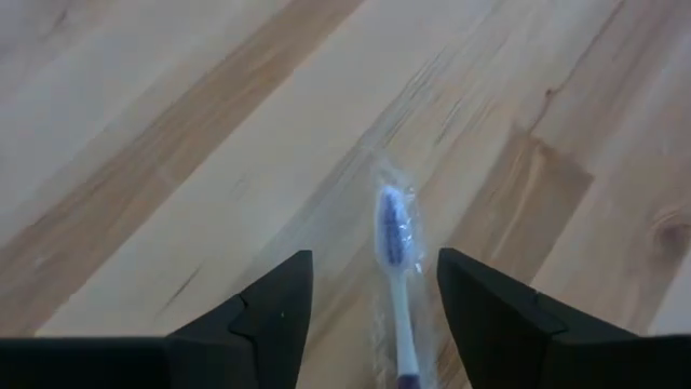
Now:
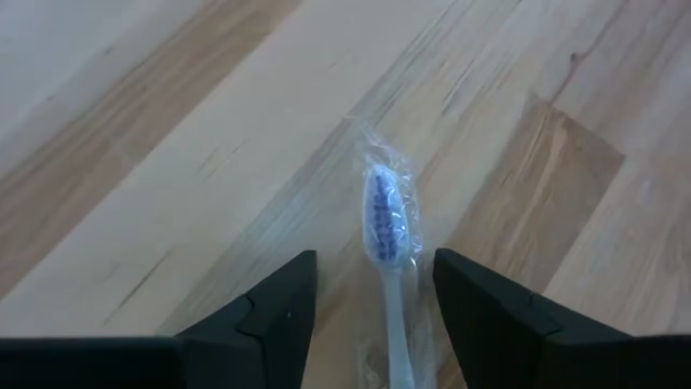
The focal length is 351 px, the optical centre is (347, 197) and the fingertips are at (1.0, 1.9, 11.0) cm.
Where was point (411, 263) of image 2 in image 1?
[416, 267]
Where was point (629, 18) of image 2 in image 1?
[596, 59]
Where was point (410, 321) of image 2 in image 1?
[415, 318]
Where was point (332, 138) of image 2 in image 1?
[345, 163]
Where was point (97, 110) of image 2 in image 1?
[144, 140]
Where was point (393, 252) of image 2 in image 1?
[401, 258]
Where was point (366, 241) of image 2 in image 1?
[377, 249]
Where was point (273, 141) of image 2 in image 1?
[294, 165]
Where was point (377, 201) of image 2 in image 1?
[387, 216]
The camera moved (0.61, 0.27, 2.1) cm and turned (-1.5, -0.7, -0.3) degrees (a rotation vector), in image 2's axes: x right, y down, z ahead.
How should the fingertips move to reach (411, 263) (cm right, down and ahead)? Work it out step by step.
Same point in image 1: (416, 267)
Lens distortion: small
Corrected for the turn = (416, 267) rotated by (1.5, 0.7, 0.3) degrees = (420, 258)
Parallax in x = 420 - 411 = 9 px, too small to triangulate
Depth by eye ~ 11.1 cm
Right of the camera = (x - centre x) * depth / focal length = (411 - 347) * 11.1 / 351 = 2.0 cm
Down from the camera = (y - centre y) * depth / focal length = (263 - 197) * 11.1 / 351 = 2.1 cm
Offset = (right, down, depth) - fingertips = (2.0, 2.1, 11.1) - (1.0, 1.9, 11.0) = (1.0, 0.2, 0.1) cm
Would the fingertips close on that exact spot? yes
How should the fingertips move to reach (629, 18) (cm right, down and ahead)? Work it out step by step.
Same point in image 1: (596, 59)
Lens distortion: small
Corrected for the turn = (596, 59) rotated by (1.5, 0.7, 0.3) degrees = (606, 48)
Parallax in y = 48 - 18 = 30 px
Pixels from centre = 48 - 197 = -149 px
Depth = (focal length * move down - pixels from centre * move ahead) / parallax = (351 * 0.27 - (-149) * 2.1) / 30 = (94.77 - (-312.9)) / 30 = 407.67 / 30 = 13.6 cm
Right of the camera ~ 11.1 cm
Down from the camera ~ -7.0 cm
Offset = (right, down, depth) - fingertips = (11.1, -7.0, 13.6) - (1.0, 1.9, 11.0) = (10.1, -8.9, 2.6) cm
Would the fingertips close on that exact spot? no
